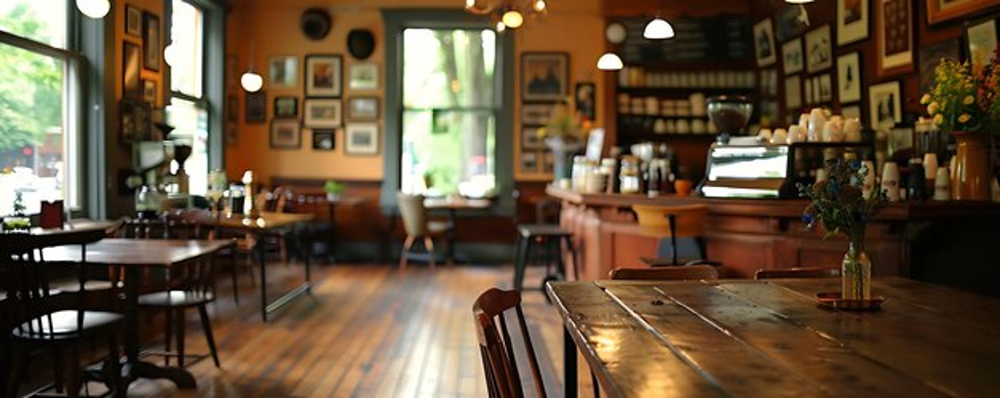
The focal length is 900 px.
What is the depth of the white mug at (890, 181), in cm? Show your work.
Opposite edges: (889, 161), (891, 201)
Actual size: about 22.3 cm
Size in pixels = sqrt((891 - 889)^2 + (201 - 161)^2) = 40 px
Distance from the camera = focal length * actual size / size in pixels = 900 * 22.3 / 40 = 501.8 cm
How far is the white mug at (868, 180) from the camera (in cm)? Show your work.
Opposite edges: (868, 160), (869, 197)
Actual size: about 20.5 cm
Size in pixels = sqrt((869 - 868)^2 + (197 - 160)^2) = 37 px
Distance from the camera = focal length * actual size / size in pixels = 900 * 20.5 / 37 = 498.6 cm
